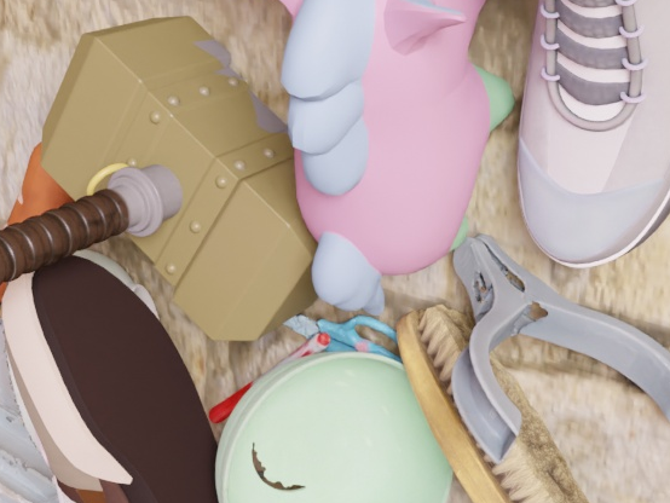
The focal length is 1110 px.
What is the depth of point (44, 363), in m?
0.72
